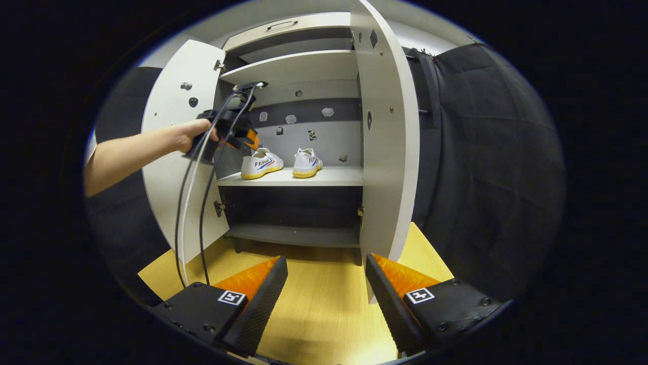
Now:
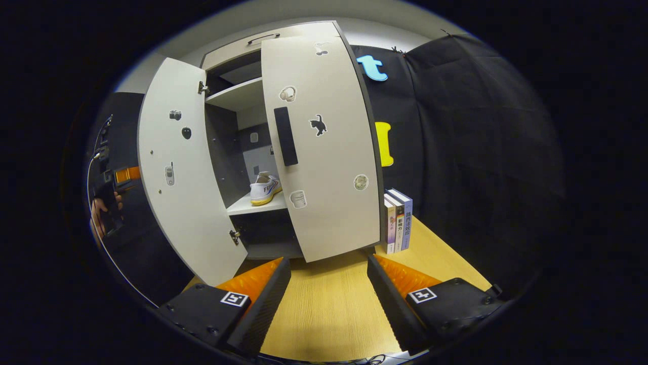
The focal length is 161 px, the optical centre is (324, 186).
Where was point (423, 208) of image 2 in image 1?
[429, 219]
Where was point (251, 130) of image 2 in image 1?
[262, 109]
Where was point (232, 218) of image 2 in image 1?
[220, 189]
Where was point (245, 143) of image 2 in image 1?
[253, 121]
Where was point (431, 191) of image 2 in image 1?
[440, 202]
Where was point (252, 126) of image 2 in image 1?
[263, 106]
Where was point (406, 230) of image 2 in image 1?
hidden
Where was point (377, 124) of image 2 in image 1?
hidden
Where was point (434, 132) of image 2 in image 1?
[454, 138]
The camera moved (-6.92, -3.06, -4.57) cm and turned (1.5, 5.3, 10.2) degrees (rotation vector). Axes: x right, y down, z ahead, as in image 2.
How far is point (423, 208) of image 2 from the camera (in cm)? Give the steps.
Same point in image 1: (429, 219)
Lens distortion: too large to triangulate
Depth ≈ 101.2 cm
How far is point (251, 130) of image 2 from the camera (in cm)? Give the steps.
Same point in image 1: (262, 109)
Lens distortion: too large to triangulate
Depth ≈ 64.4 cm
